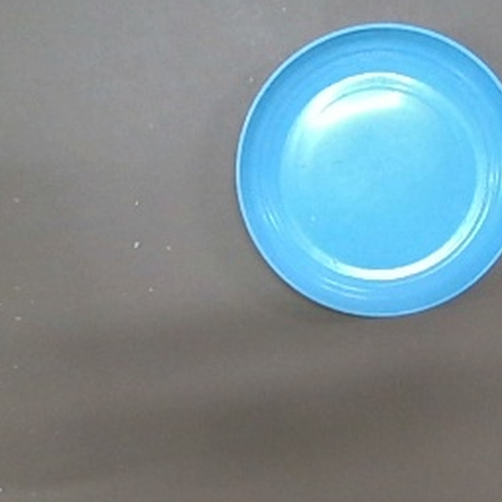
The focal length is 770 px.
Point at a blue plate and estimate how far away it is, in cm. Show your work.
Location: (384, 160)
Opposite edges: (382, 24), (382, 315)
Size in pixels = 315 - 24 = 291 px
Actual size ≈ 19.9 cm
Depth = focal length * actual size / size in pixels = 770 * 19.9 / 291 = 52.7 cm
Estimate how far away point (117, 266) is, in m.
0.55
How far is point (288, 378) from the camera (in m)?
0.56
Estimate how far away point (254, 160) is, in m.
0.52
